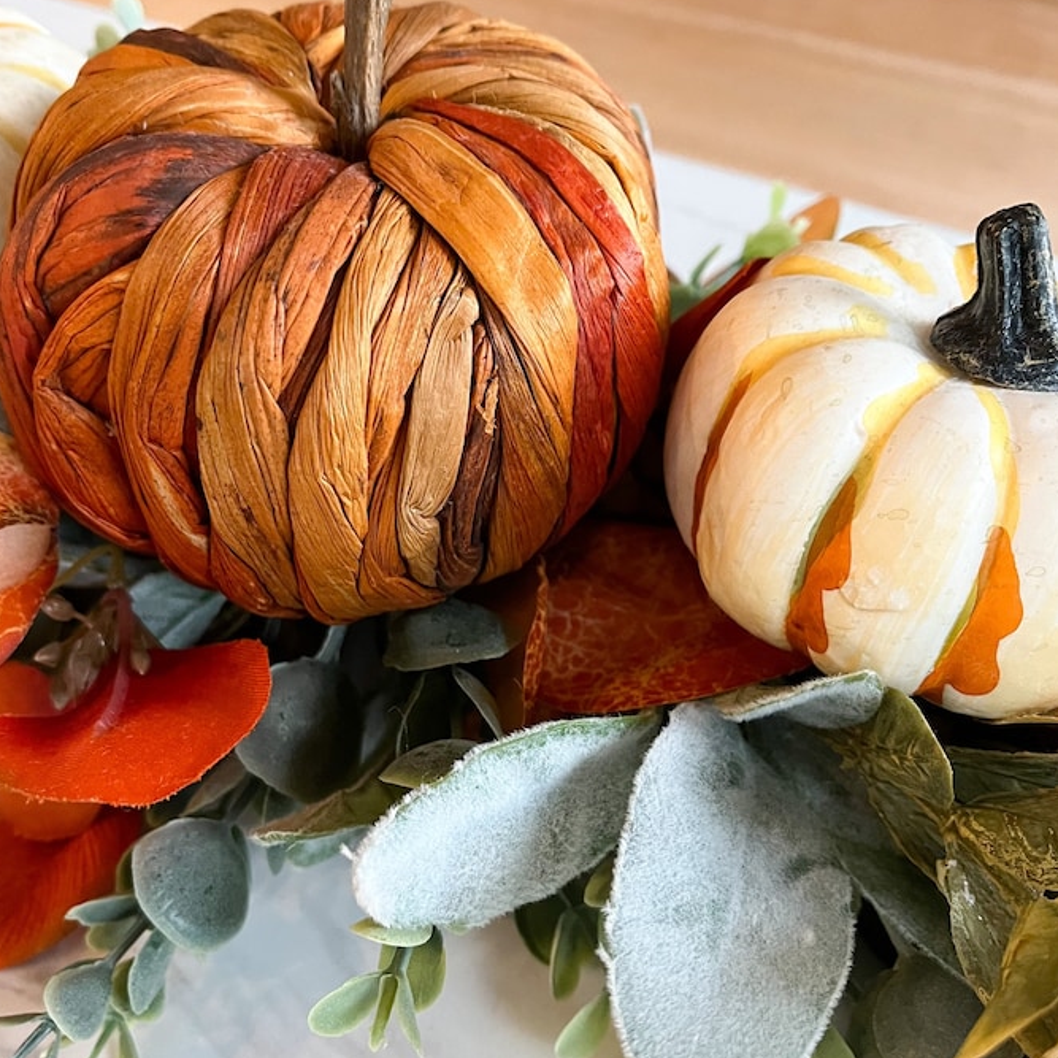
What's the distance to the orange raffia pumpkin near column 330, row 305 from the camera position? Report lengths in inches. Tell me briefly.
About 14.4 in.
